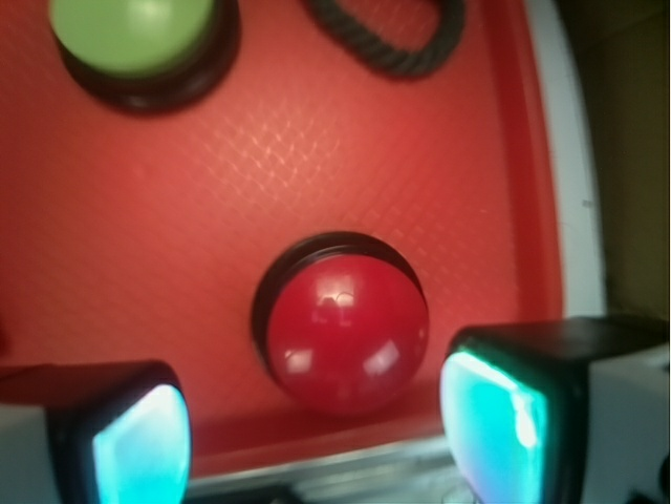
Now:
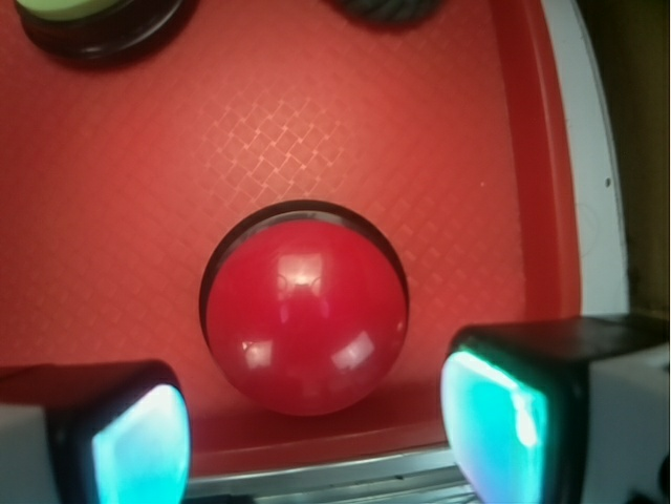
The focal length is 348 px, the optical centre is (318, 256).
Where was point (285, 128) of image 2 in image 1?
[319, 168]
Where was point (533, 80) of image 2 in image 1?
[526, 123]
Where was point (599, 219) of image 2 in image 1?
[579, 236]
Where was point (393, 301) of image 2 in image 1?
[418, 316]
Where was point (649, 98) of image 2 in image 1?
[625, 132]
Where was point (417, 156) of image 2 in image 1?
[430, 189]
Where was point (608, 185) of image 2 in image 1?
[587, 206]
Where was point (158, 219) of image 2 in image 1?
[211, 249]
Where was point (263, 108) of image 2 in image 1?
[299, 151]
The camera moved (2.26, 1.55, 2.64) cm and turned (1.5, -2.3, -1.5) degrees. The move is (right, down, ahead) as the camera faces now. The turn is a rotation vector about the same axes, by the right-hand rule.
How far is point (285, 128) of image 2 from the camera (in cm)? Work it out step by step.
In image 1: (319, 168)
Lens distortion: small
With the camera's turn undone = (319, 168) rotated by (-1.5, 2.3, 1.5) degrees = (335, 178)
Disparity in x = 335 - 285 = 50 px
Pixels from centre = 335 - 318 = 17 px
Depth = (focal length * move right - pixels from centre * move ahead) / disparity = (348 * 2.26 - 17 * 2.64) / 50 = (786.48 - 44.88) / 50 = 741.6 / 50 = 14.8 cm
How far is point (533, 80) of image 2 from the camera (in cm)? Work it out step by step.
In image 1: (526, 123)
Lens distortion: too large to triangulate
Estimated depth: about 14.4 cm
